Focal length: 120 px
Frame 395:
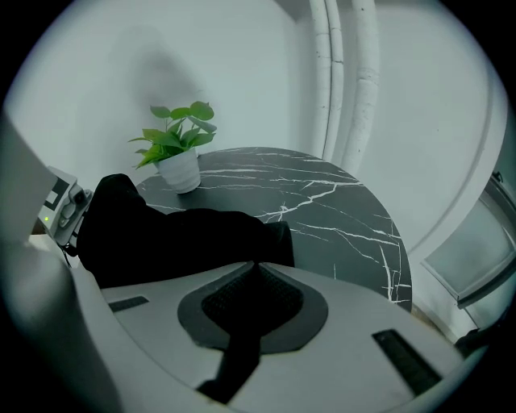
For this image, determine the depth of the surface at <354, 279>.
~11.1 centimetres
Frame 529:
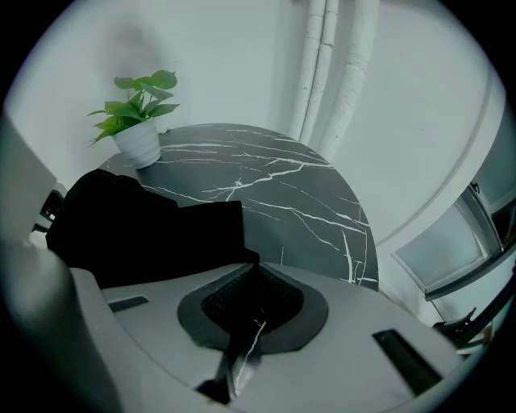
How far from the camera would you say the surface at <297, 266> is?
~11.5 centimetres
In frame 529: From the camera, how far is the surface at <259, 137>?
~34.3 centimetres
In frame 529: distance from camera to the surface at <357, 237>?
~13.8 centimetres
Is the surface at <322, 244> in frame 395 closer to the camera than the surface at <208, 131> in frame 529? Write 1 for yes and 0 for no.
1
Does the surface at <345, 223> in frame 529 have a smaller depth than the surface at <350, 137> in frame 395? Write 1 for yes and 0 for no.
1
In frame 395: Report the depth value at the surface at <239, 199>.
~24.4 centimetres
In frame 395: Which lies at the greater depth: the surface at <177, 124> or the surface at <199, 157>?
the surface at <199, 157>
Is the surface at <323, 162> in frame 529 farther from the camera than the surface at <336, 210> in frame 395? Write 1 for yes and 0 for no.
1
